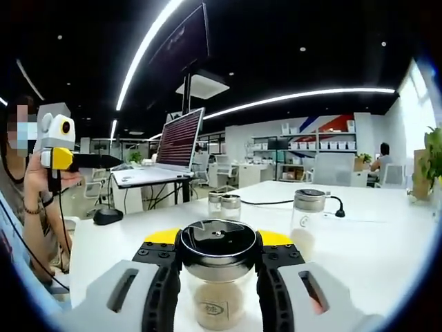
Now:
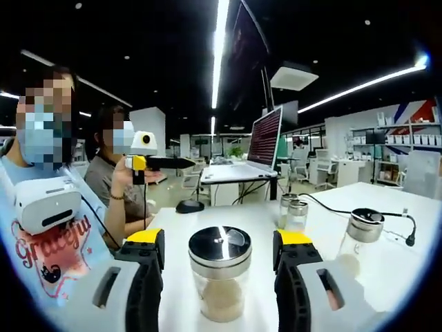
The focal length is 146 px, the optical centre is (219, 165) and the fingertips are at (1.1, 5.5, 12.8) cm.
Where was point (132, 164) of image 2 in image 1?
[51, 160]
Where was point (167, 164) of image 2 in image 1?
[89, 162]
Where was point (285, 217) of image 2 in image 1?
[218, 213]
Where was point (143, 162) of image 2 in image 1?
[70, 156]
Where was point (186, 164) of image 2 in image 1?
[112, 162]
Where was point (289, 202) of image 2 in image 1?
[218, 198]
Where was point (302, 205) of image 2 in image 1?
[236, 198]
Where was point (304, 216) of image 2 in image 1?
[239, 209]
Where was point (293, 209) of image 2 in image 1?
[227, 203]
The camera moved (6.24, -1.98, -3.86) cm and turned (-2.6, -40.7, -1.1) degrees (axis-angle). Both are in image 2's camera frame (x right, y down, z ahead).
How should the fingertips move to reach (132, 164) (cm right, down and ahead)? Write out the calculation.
Same point in image 1: (51, 160)
Lens distortion: too large to triangulate
Estimated depth ≈ 25.1 cm
Right of the camera ≈ -17.2 cm
Down from the camera ≈ -0.3 cm
Offset = (right, down, depth) − fingertips = (-17.2, -0.3, 25.1) − (1.1, 5.5, 12.8) = (-18.3, -5.8, 12.3) cm
Between the fingers? no
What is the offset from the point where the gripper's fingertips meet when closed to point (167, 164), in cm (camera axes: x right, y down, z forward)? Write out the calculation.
Same point in image 1: (89, 162)
Lens distortion: too large to triangulate
Estimated depth ≈ 34.4 cm
Right of the camera ≈ -12.8 cm
Down from the camera ≈ -0.4 cm
Offset = (right, down, depth) − fingertips = (-12.8, -0.4, 34.4) − (1.1, 5.5, 12.8) = (-13.9, -5.9, 21.6) cm
Between the fingers? no
